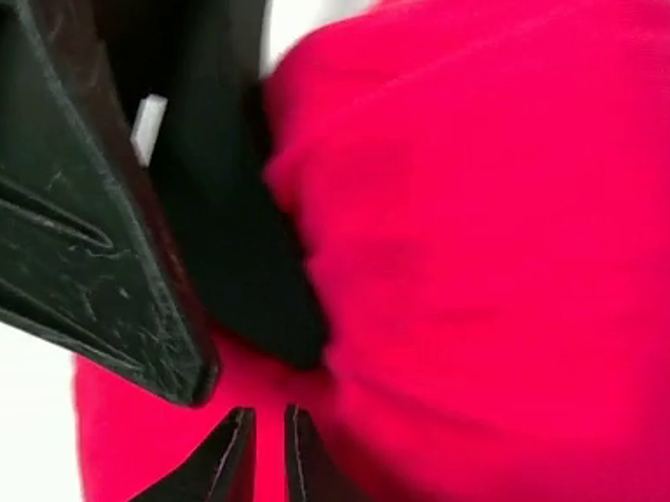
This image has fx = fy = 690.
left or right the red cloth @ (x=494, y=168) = right
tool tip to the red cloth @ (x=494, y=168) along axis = 4.2 cm
